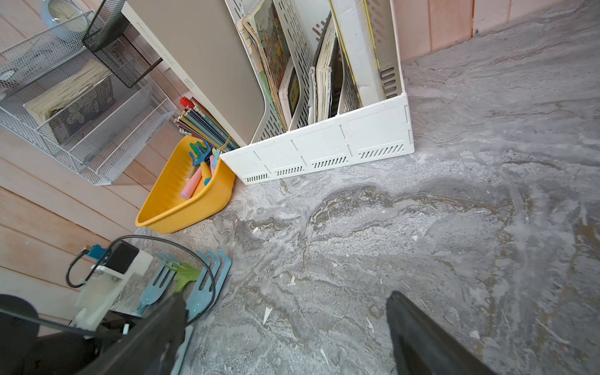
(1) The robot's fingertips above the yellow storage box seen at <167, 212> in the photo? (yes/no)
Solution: no
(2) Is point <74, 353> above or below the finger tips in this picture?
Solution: below
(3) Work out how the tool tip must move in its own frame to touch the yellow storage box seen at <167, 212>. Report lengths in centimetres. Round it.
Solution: left: 25 centimetres, then down: 15 centimetres, then forward: 30 centimetres
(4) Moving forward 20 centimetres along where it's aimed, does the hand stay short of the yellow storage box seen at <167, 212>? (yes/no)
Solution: yes
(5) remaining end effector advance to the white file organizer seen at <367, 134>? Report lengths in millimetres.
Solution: approximately 236 millimetres
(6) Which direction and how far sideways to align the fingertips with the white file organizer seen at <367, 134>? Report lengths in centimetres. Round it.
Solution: right: 11 centimetres
